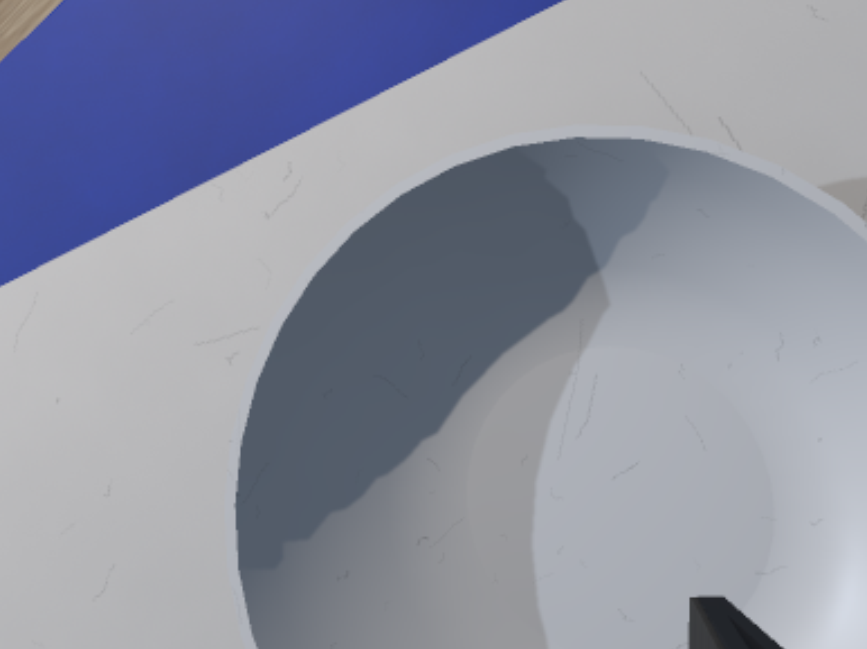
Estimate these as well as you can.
Lining my fingers up with the spot at 7,198 takes a sideways move of 4.5 inches to the left.
To be level with the spot at 335,304, the gripper must still advance 7.1 inches.
Along the camera's viewing axis, the spot at 7,198 is 14.9 inches out.
